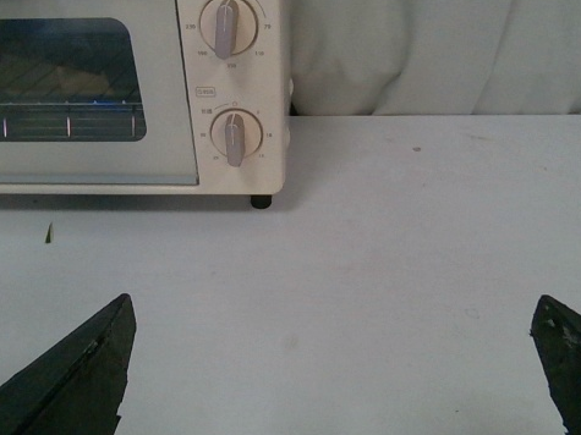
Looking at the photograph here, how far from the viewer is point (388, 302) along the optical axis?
1.038 ft

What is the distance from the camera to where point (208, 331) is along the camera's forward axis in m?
0.292

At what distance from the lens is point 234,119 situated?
1.047 ft

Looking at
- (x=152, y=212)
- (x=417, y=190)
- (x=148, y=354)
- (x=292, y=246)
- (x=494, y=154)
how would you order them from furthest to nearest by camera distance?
(x=494, y=154), (x=417, y=190), (x=152, y=212), (x=292, y=246), (x=148, y=354)

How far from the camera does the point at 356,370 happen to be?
0.891 ft

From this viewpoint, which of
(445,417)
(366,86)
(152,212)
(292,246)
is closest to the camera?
(445,417)

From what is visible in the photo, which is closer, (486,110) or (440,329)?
(440,329)

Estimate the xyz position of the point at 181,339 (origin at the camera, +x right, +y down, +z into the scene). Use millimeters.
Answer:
(-64, 71, 287)

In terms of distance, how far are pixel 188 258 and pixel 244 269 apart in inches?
1.64

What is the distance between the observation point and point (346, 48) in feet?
1.648

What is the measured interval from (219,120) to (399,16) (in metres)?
0.255

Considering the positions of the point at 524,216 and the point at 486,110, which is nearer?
the point at 524,216

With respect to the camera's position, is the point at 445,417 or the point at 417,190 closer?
the point at 445,417

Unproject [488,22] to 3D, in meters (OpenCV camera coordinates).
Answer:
(0.198, -0.195, 0.479)

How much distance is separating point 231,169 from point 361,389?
0.572ft

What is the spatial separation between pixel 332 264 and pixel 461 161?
208 mm

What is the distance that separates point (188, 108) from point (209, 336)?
152 millimetres

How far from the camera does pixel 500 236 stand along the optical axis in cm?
37.9

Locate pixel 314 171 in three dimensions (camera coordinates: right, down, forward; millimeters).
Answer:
(23, -43, 456)

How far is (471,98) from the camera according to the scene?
1.785 feet

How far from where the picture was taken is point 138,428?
0.240 meters

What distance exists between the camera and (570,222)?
0.396 m

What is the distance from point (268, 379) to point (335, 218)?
0.163 meters
